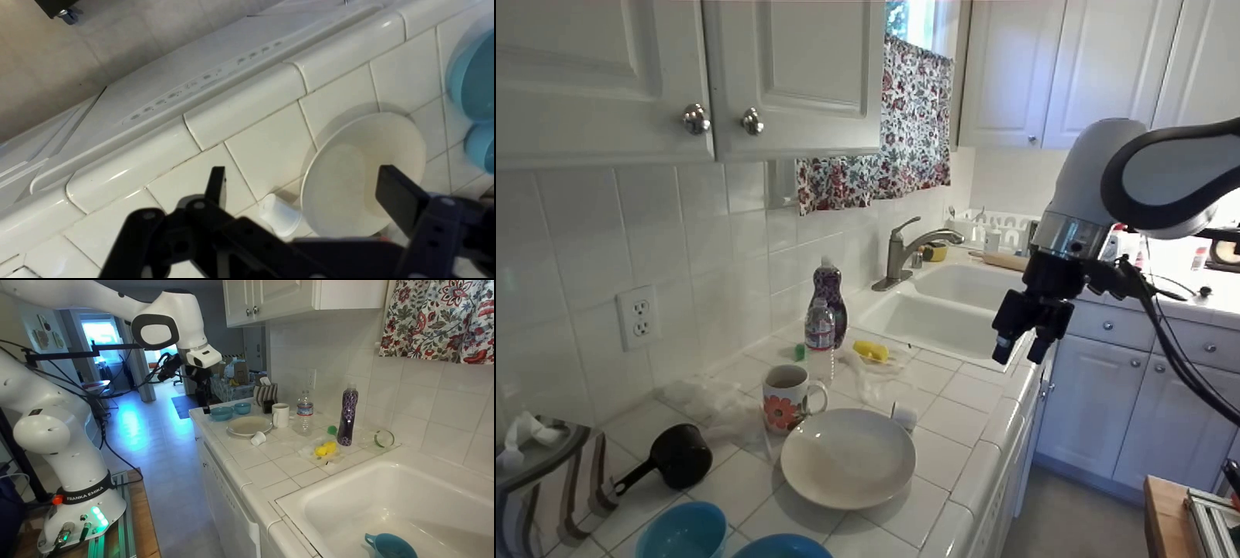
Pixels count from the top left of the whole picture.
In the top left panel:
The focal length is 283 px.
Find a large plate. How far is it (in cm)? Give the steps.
Pixel: (336, 188)
Endpoints: (317, 234), (406, 118)
Size in pixels = √((406 - 317)² + (234 - 118)²) = 146 px
Physical size ≈ 21.4 cm
Depth = focal length · physical size / size in pixels = 283 · 21.4 / 146 = 41.5 cm
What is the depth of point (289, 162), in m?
0.40
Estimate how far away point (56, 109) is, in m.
1.13
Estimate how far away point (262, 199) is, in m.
0.41
